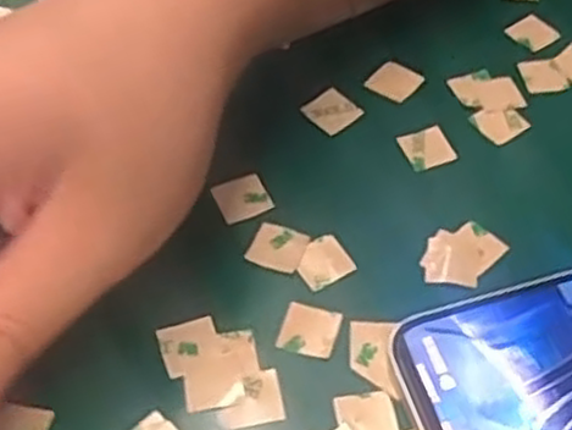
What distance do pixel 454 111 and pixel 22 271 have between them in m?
0.16

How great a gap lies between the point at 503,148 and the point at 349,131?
0.05 m

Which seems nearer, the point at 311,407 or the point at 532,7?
the point at 311,407

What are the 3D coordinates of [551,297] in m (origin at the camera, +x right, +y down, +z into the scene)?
(0.074, 0.023, 0.235)

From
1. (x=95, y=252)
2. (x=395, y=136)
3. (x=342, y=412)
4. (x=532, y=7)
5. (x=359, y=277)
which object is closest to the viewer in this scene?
(x=95, y=252)

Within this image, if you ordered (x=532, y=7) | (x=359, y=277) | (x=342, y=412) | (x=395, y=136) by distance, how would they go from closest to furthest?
(x=342, y=412), (x=359, y=277), (x=395, y=136), (x=532, y=7)

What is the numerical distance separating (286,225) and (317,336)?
0.127 feet

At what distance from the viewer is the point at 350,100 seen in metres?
0.29

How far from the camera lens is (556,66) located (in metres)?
0.30

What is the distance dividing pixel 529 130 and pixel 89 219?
0.514 feet

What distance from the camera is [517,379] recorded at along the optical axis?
0.22m

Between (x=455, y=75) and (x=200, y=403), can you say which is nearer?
(x=200, y=403)

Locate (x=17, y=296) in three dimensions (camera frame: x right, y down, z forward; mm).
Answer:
(-56, 17, 189)

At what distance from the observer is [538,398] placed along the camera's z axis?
216 mm

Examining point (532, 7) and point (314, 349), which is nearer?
point (314, 349)

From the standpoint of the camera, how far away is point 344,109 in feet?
0.95

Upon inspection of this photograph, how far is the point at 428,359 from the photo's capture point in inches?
8.81

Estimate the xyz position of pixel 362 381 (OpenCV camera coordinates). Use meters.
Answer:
(0.021, 0.044, 0.229)

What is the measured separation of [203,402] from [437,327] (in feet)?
0.21

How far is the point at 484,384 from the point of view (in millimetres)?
219

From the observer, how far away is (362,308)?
0.24 metres

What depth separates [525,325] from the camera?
230 millimetres

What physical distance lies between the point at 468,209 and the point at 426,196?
0.046 feet
